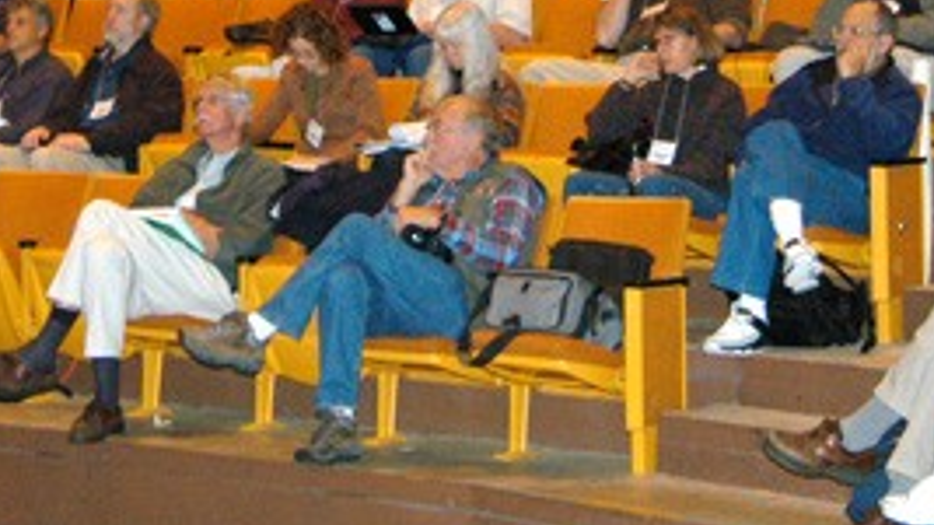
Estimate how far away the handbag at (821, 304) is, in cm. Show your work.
Edge pixels: (766, 310), (874, 310)
Real size: about 24.5 cm
Size in the image = 874 - 766 = 108 px
Focal length: about 2760 px
Distance from the camera = focal length * real size / size in the image = 2760 * 24.5 / 108 = 626.1 cm
